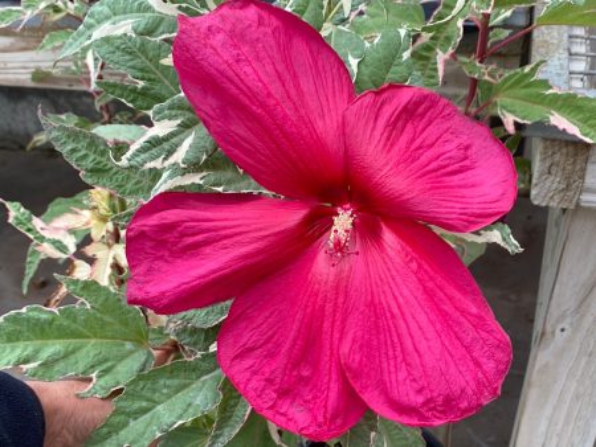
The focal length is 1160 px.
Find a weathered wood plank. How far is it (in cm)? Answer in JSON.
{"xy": [558, 172], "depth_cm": 64.6}
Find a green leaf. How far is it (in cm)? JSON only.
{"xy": [99, 163], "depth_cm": 60.1}
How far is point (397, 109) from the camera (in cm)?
48.4
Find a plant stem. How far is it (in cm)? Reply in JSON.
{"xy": [478, 57], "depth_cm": 67.2}
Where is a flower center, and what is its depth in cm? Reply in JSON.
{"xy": [342, 233], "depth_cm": 51.7}
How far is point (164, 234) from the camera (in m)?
0.509
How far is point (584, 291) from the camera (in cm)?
74.4
